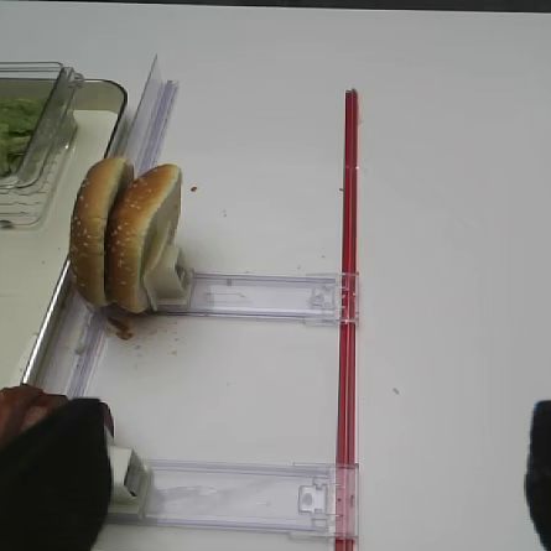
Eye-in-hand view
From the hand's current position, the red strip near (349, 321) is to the right.
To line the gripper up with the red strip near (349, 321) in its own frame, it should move 2.2 cm to the right and 9.8 cm down.
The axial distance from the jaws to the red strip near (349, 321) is 26.0 cm.
